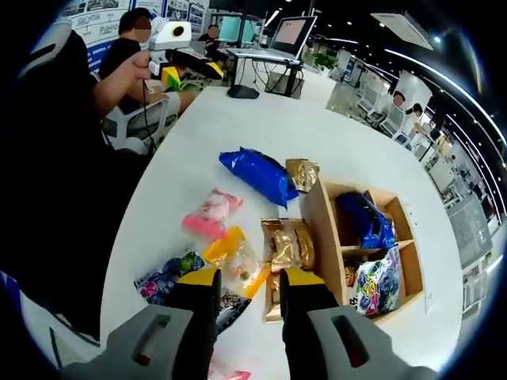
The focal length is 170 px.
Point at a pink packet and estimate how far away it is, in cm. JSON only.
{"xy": [204, 222], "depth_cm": 17.8}
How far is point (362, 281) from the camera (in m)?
0.129
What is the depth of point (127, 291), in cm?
12.3
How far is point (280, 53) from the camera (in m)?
0.543
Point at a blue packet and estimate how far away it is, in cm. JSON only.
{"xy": [257, 169], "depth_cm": 21.2}
